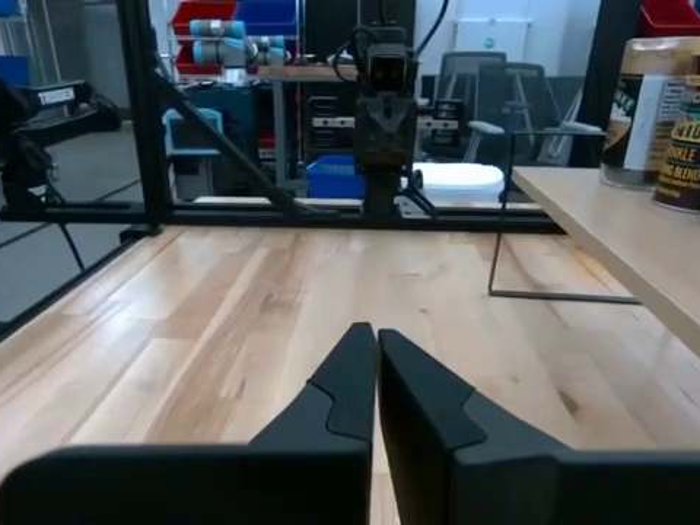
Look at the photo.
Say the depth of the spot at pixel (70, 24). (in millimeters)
Approximately 3853 mm.
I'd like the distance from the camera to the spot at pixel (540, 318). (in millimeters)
Approximately 491 mm.
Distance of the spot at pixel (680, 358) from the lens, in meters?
Approximately 0.428 m.
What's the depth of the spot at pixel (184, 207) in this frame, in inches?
Approximately 31.4 in.
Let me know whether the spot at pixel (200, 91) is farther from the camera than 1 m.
Yes.
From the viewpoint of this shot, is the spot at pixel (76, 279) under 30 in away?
Yes.
